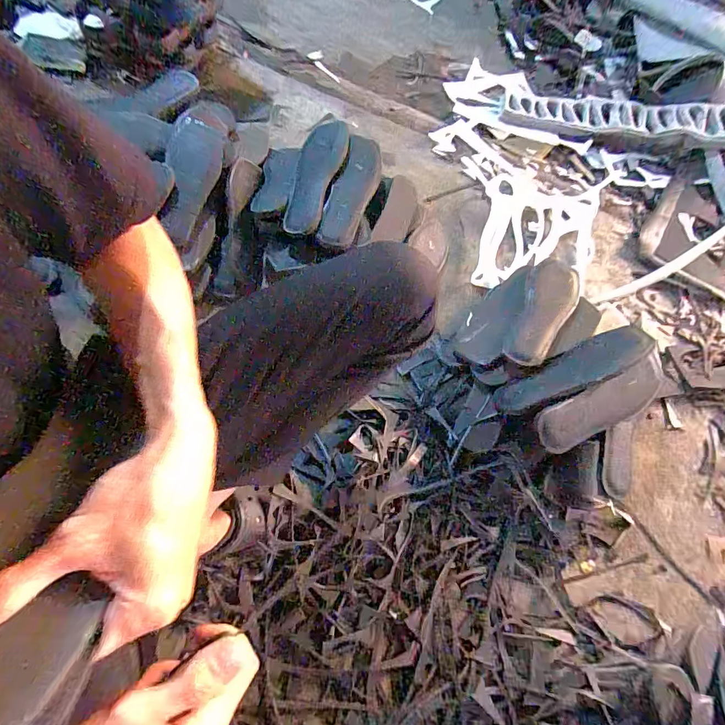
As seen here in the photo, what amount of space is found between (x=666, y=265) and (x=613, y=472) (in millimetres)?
499

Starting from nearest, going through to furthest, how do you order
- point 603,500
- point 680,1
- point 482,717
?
point 482,717 < point 603,500 < point 680,1

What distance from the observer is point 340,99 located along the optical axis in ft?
3.081

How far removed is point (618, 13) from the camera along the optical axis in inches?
41.63

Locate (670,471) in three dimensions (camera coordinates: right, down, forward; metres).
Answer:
(0.525, 0.185, 0.712)

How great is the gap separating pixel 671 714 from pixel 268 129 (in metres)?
1.205

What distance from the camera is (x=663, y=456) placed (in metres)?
0.717

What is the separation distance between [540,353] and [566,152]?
2.139ft

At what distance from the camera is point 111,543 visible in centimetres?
23.3

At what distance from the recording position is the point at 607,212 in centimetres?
93.6

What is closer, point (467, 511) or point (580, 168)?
point (467, 511)

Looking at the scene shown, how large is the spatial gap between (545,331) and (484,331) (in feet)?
0.317

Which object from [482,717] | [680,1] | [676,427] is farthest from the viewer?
[680,1]

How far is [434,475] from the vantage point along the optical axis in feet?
2.089

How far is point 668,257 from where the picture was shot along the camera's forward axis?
2.923ft

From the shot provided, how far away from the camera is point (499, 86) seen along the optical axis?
108.4cm

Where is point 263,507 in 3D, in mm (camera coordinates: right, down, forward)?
(-134, 196, 564)

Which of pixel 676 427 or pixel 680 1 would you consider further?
pixel 680 1

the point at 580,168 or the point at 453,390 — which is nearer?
the point at 453,390

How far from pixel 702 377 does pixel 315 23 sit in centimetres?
138.5

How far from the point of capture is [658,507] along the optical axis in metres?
0.682

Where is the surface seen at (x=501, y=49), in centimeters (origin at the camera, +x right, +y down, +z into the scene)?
(38.9, -87.8, 117.1)

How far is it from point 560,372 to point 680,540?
13.47 inches
